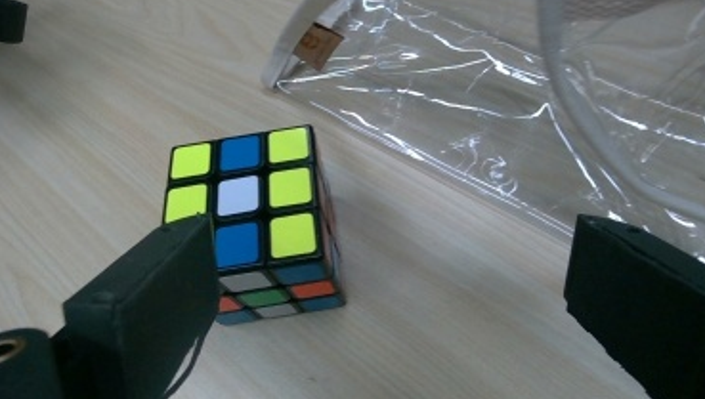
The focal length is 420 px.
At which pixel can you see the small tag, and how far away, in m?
(318, 42), 0.223 m

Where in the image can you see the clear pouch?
(524, 98)

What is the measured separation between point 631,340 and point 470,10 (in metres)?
0.241

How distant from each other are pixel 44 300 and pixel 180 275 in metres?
0.167

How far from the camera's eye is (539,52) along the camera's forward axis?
0.242 m

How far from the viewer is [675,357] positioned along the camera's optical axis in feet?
0.224

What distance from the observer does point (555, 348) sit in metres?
0.161

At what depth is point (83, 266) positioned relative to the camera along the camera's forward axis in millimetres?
201

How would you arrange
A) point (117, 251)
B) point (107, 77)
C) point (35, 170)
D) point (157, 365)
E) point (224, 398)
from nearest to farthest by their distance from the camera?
point (157, 365)
point (224, 398)
point (117, 251)
point (35, 170)
point (107, 77)

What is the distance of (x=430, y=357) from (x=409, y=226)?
0.194 ft

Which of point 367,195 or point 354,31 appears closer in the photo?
point 367,195

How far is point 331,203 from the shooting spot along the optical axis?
201 mm

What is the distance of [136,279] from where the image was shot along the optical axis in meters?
0.066

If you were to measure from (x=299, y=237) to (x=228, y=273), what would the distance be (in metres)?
0.026

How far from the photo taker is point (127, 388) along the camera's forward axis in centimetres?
6.2

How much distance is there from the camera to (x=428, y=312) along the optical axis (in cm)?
17.3

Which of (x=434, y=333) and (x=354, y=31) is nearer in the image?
(x=434, y=333)

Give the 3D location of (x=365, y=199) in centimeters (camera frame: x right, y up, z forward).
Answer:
(0.7, 0.0, 20.4)

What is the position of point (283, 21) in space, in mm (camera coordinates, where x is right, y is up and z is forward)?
(-46, 120, 281)
